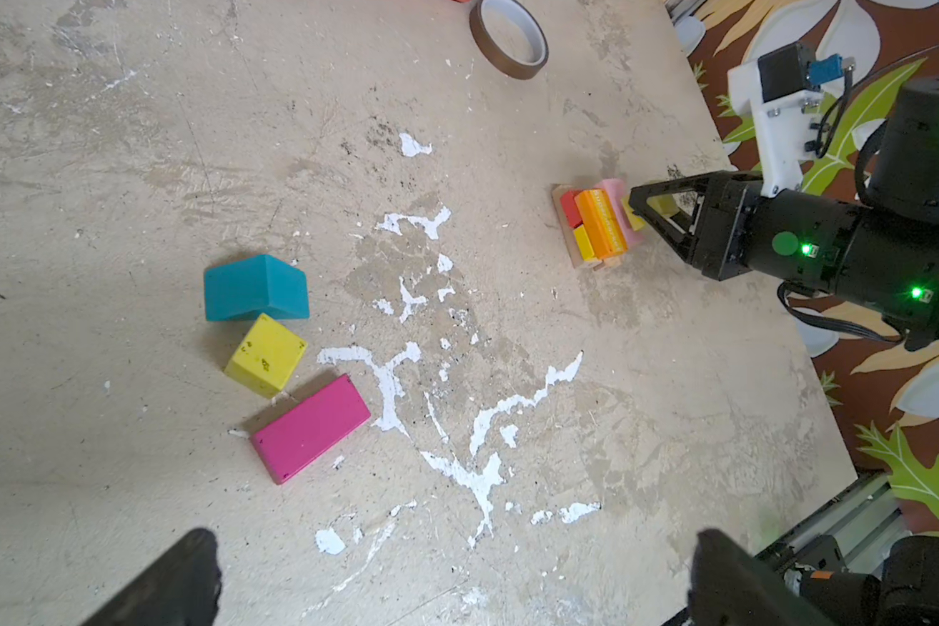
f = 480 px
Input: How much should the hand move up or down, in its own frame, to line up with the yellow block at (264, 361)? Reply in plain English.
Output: The TCP, moving up or down in the tool frame to center on the yellow block at (264, 361), needs to go 58 mm down.
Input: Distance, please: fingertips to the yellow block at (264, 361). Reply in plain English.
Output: Right now, the yellow block at (264, 361) is 187 mm from the gripper tips.
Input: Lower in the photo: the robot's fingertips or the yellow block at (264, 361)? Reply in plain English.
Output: In the photo, the robot's fingertips appear lower than the yellow block at (264, 361).
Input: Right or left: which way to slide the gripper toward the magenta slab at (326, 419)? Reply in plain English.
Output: Horizontally, the magenta slab at (326, 419) is offset from the gripper to the left.
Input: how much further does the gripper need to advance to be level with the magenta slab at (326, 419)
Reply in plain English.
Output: The forward offset of the magenta slab at (326, 419) from the gripper's fingertips along the gripper's axis is 152 mm.
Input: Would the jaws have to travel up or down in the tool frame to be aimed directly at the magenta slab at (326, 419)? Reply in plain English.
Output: In the end effector's frame, pointing straight at the magenta slab at (326, 419) requires the gripper to move down.
